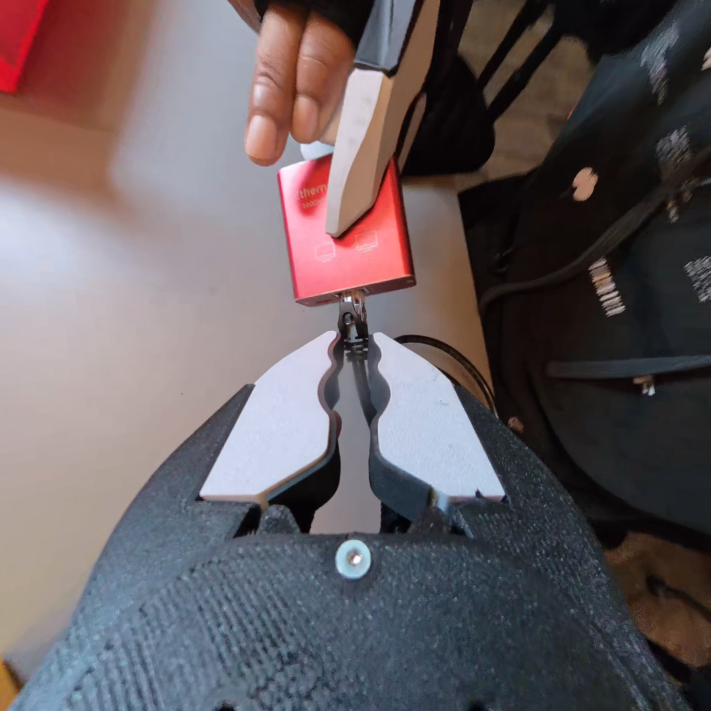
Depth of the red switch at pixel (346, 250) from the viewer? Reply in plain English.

5.3 inches.

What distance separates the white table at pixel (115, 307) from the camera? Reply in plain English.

Estimated at 7.4 inches.

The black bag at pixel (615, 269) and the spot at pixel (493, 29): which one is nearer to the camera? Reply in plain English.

The nearer one is the black bag at pixel (615, 269).

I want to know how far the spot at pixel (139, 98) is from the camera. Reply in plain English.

Somewhere near 8.3 inches.

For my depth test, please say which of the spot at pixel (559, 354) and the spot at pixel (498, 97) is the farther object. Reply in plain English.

The more distant is the spot at pixel (498, 97).

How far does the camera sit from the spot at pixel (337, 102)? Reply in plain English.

It's about 4.6 inches away.

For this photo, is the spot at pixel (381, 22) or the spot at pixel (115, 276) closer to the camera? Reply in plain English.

the spot at pixel (381, 22)

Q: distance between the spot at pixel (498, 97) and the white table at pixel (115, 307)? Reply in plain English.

My estimate is 29.2 inches.

